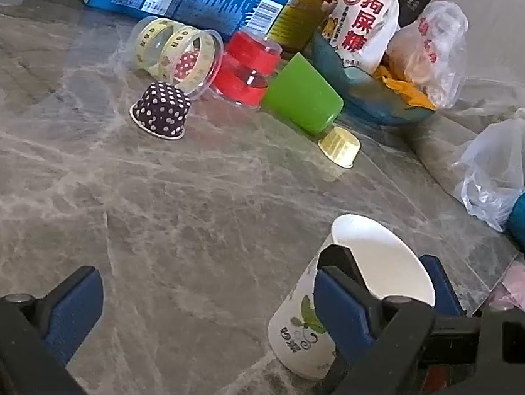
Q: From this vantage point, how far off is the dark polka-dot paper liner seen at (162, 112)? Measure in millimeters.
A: Approximately 374 mm.
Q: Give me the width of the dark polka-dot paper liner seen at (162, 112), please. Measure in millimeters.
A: Approximately 42 mm.
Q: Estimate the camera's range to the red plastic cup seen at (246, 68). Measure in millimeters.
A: Approximately 500 mm.
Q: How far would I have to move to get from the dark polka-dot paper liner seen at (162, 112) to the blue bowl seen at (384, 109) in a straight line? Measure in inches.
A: Approximately 17.2 in.
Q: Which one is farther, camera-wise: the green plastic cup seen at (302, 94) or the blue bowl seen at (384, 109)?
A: The blue bowl.
